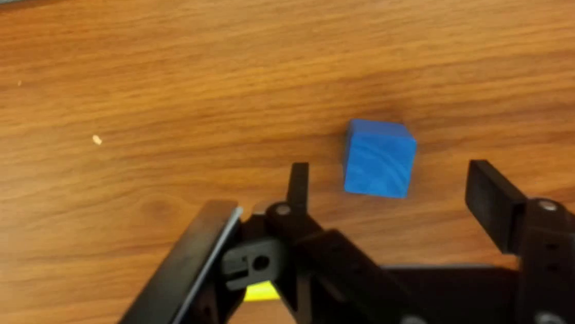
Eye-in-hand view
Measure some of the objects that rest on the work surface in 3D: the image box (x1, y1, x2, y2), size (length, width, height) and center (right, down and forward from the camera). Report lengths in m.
blue cube: [344, 119, 417, 198]; [0.033, 0.033, 0.035]; [0.047, -0.005, 0.197] m

